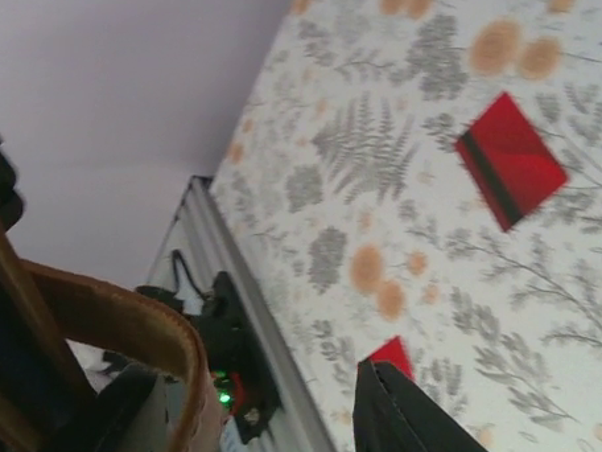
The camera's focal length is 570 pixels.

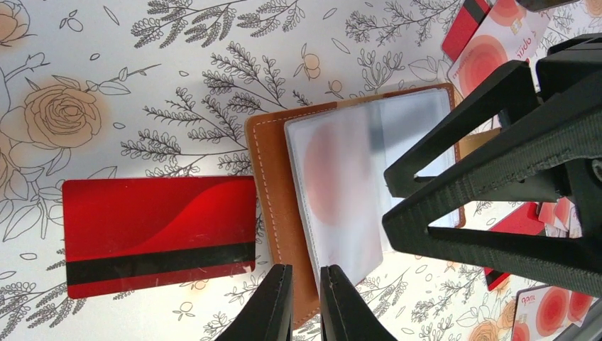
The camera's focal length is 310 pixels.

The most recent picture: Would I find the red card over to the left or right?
Left.

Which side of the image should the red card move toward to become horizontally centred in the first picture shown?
Left.

